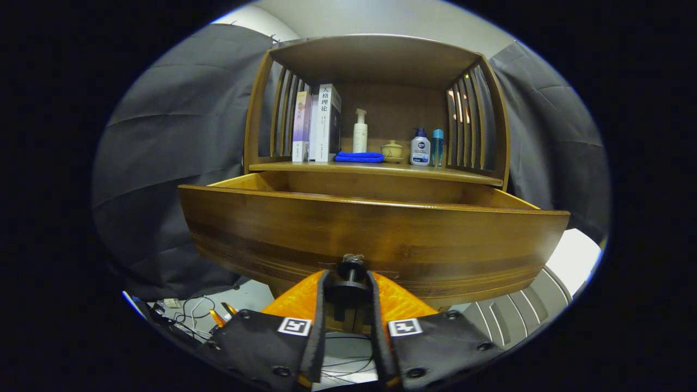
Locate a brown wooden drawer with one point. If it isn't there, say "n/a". [375, 233]
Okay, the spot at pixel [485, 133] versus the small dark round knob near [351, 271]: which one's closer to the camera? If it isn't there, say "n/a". small dark round knob near [351, 271]
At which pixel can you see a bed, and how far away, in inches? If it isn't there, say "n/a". n/a
